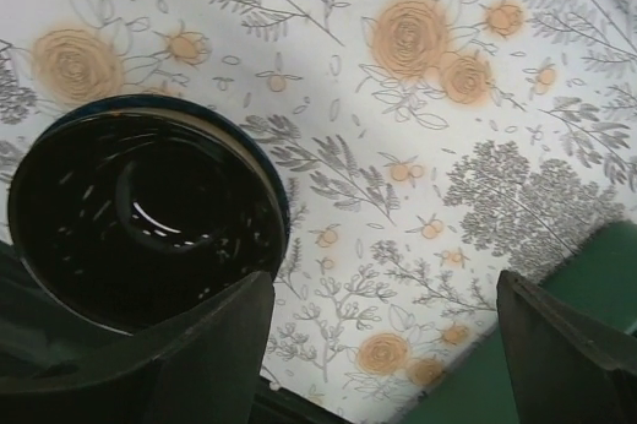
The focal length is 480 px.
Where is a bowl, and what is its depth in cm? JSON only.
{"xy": [147, 205], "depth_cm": 25.2}
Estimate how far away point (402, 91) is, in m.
0.277
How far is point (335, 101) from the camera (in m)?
0.272
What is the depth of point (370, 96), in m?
0.275
